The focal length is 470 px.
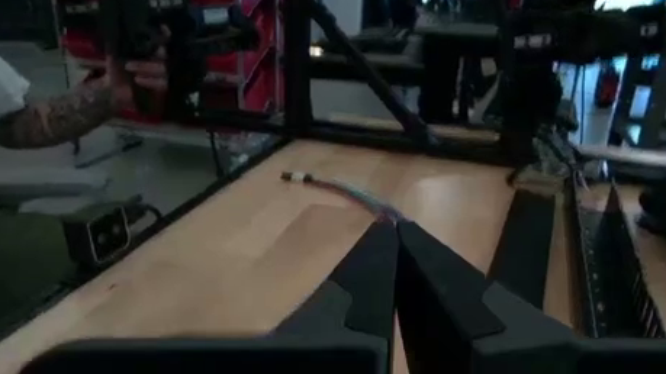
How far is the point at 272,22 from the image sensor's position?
2502mm

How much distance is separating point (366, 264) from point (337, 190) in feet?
1.738

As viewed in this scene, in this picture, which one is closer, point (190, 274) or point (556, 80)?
point (190, 274)

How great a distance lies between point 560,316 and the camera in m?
0.391

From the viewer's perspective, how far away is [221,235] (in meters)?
0.495

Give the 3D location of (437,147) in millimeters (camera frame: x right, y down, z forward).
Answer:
(165, -63, 728)

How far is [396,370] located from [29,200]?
0.862 metres

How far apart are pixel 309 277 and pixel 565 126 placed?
1.633 feet

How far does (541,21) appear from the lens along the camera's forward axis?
0.562 meters

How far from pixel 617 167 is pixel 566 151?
0.083m

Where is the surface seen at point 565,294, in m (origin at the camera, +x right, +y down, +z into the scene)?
(0.210, 0.097, 0.416)

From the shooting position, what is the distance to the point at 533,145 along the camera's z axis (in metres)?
0.690

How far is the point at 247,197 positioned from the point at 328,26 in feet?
1.015

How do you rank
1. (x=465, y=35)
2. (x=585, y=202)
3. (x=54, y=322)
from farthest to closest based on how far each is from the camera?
(x=465, y=35), (x=585, y=202), (x=54, y=322)

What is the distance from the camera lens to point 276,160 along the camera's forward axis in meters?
0.703

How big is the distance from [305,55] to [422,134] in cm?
22.6

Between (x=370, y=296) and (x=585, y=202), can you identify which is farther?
(x=585, y=202)

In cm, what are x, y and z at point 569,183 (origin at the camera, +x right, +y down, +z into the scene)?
(31.3, -0.5, 60.2)

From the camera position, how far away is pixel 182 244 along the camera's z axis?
0.477 meters

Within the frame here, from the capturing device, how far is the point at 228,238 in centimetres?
49.2

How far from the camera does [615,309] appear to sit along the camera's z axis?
39.5cm

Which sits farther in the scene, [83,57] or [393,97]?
[83,57]

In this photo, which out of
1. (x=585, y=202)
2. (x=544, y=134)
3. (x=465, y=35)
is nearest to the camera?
(x=585, y=202)
